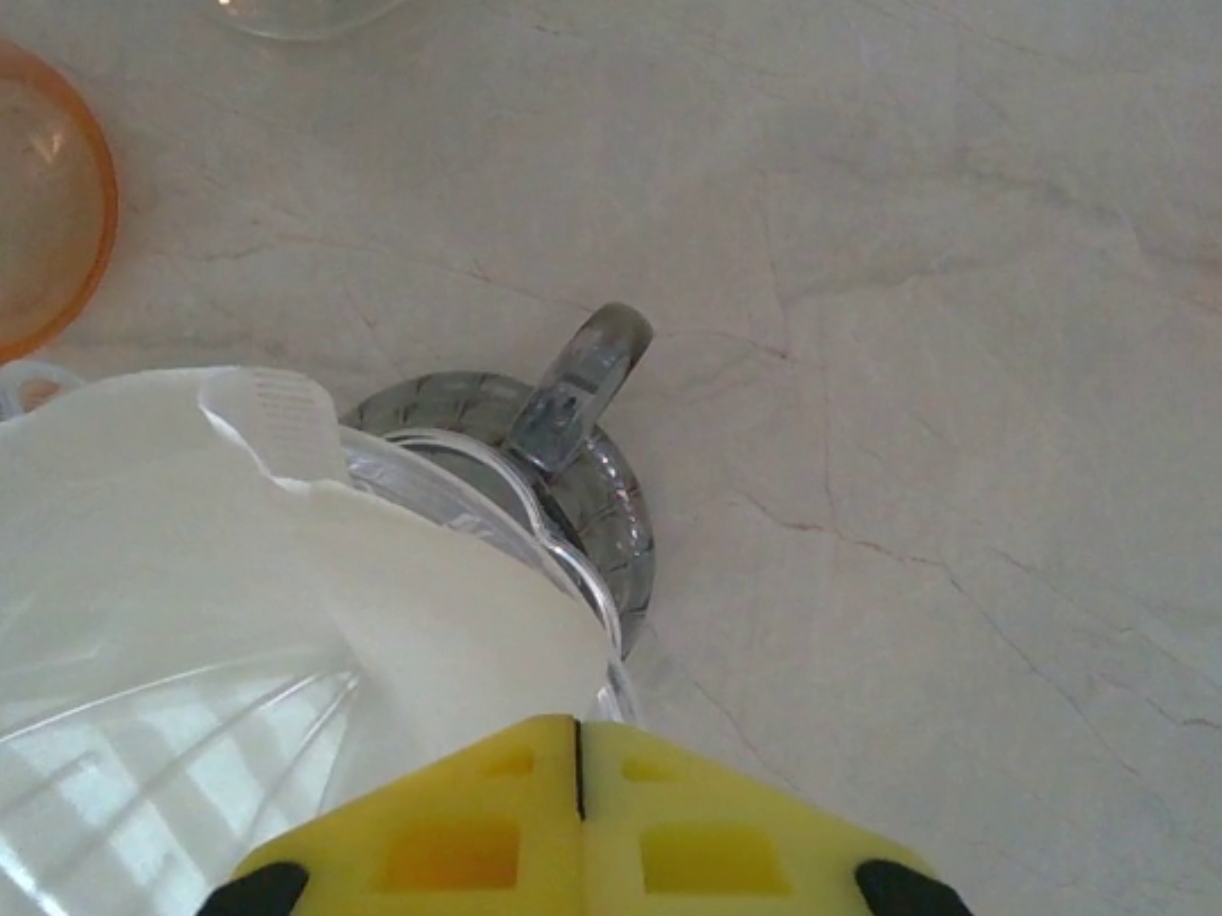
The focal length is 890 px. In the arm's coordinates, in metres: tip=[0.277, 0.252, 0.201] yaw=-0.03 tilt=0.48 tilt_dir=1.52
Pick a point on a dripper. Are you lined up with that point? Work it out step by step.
Dripper: at (100, 794)
Where the gripper would land: (572, 561)
Gap right in the picture ≈ -0.072 m
Gap up in the picture ≈ -0.017 m
Picture right, in the arm's axes = (cos(yaw), sin(yaw)) = (cos(-0.03), sin(-0.03)) = (1.000, -0.030)
Picture up, in the arm's axes = (-sin(yaw), cos(yaw)) = (0.030, 1.000)
Move = gap right × picture right + gap up × picture up = -0.072 × (1.000, -0.030) + (-0.017) × (0.030, 1.000) = (-0.073, -0.015) m
Goal = tip + move = (0.277, 0.252) + (-0.073, -0.015) = (0.204, 0.237) m
Distance to move = √((-0.073)² + (-0.015)²) = 0.075 m
Lined up (within 0.02 m)? 0.075 ≥ 0.02, so no
